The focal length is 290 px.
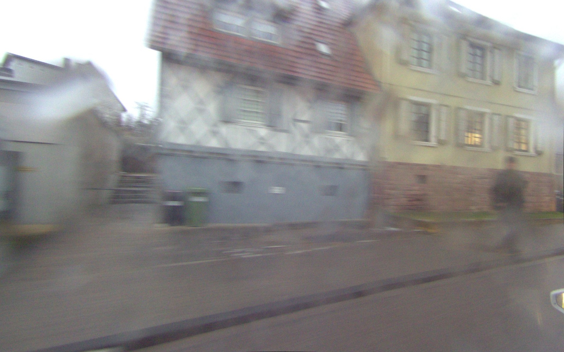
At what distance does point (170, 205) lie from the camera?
779cm

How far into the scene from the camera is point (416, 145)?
37.0 ft

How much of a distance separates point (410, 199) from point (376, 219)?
7.43ft

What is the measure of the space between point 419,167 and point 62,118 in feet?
39.2

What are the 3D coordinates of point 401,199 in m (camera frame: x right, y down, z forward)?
(4.46, 0.77, 10.98)

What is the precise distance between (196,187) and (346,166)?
530 centimetres

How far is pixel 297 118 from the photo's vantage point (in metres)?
9.52

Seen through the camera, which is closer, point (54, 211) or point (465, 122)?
point (54, 211)

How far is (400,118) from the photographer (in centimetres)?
1089

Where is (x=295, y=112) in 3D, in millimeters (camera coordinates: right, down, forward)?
(374, -2061, 9447)

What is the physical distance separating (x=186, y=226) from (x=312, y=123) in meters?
5.02

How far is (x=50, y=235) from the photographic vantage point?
7952 mm

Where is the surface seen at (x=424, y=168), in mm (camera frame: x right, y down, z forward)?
(5505, -348, 11354)

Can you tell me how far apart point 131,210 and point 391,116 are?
32.0 ft

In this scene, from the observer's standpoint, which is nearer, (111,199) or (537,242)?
(537,242)

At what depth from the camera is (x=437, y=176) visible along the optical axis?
11.6m

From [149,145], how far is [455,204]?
18.9m

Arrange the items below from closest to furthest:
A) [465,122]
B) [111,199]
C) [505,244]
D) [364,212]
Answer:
[505,244], [364,212], [111,199], [465,122]

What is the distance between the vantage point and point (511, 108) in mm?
13187

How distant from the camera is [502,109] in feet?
42.2

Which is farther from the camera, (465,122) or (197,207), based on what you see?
(465,122)

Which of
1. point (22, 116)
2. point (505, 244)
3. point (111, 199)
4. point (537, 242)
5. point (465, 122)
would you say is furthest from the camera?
point (465, 122)

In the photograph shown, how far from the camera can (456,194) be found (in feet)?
39.3
